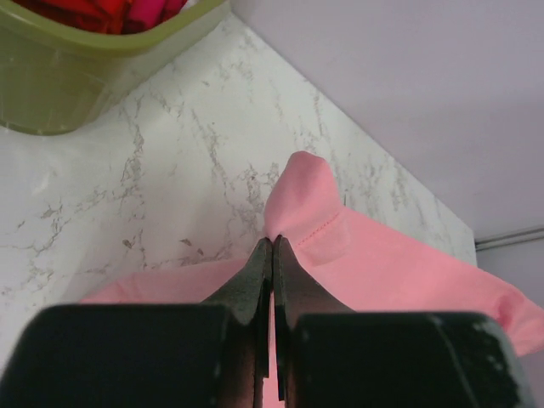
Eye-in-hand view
Q: Now determine: point (499,206) or point (507,136), which is farther from the camera?
A: Farther: point (499,206)
Q: how far away is point (181,66) from point (507,71)
(in cm)
A: Roughly 51 cm in a straight line.
Q: which one is more distant point (507,71) or point (30,162)
A: I'd go with point (507,71).
Q: Length of the straight line joining point (30,162) and point (154,250)? (in cm)
A: approx 14 cm
